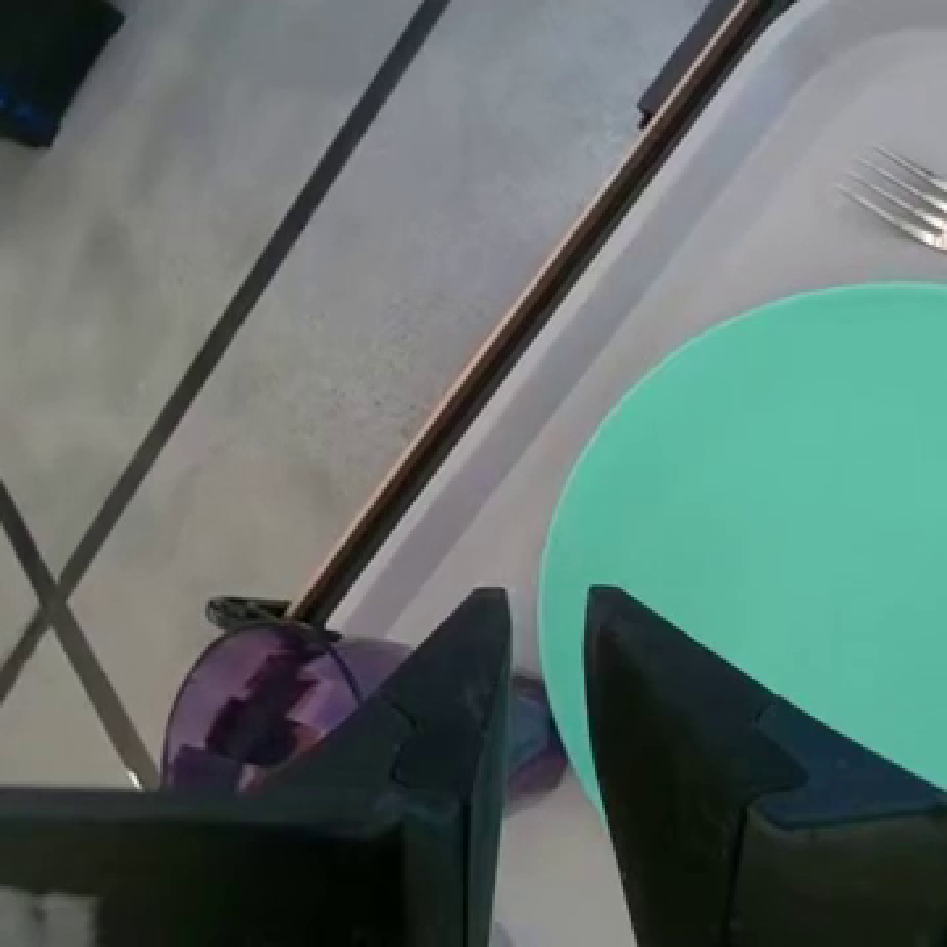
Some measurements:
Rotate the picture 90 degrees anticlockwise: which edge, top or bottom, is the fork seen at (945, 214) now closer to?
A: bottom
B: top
B
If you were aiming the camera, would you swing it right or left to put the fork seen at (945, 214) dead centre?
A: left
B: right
B
